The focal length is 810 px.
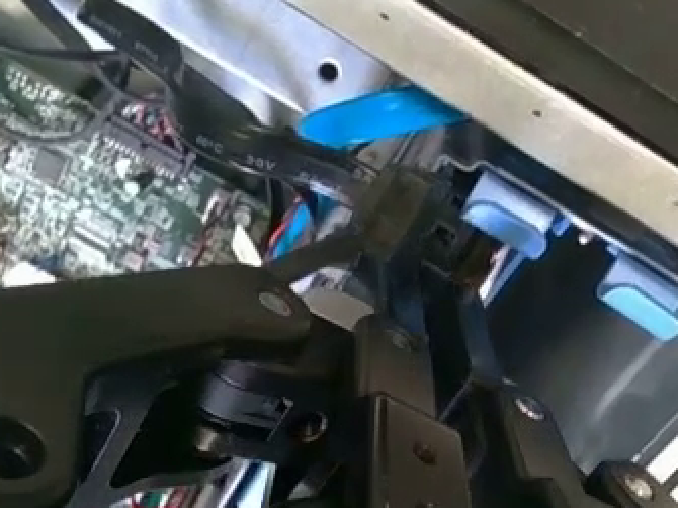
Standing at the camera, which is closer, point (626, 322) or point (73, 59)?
point (626, 322)

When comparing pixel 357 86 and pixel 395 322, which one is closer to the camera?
pixel 395 322

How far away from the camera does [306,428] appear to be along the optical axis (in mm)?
114

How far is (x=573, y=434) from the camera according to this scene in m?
0.199

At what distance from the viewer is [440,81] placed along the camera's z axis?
0.428 ft

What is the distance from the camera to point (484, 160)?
14.9 cm

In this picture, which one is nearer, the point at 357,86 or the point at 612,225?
the point at 612,225

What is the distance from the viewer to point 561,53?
125mm

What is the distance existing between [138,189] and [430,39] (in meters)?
0.204

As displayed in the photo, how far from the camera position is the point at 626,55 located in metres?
0.123

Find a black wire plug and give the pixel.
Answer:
(421, 231)

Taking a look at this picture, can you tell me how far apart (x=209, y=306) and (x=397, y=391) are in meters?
0.028

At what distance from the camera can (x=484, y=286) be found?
0.172 meters

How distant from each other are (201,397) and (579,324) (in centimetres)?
13.2

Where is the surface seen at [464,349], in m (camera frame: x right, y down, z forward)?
(0.022, 0.017, 0.138)

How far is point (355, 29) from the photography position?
0.129 m

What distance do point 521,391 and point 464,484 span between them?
0.041 m

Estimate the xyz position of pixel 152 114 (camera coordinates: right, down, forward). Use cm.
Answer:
(-6.6, -4.9, 29.6)
